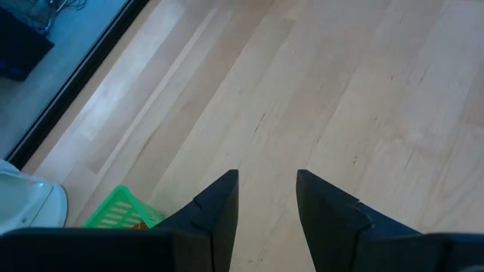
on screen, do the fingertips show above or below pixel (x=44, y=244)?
above
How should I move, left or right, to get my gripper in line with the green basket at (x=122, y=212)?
left
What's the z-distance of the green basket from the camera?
24 centimeters
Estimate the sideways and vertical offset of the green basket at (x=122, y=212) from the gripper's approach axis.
left: 13 centimeters / down: 9 centimeters
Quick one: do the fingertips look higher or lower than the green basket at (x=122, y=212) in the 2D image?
higher
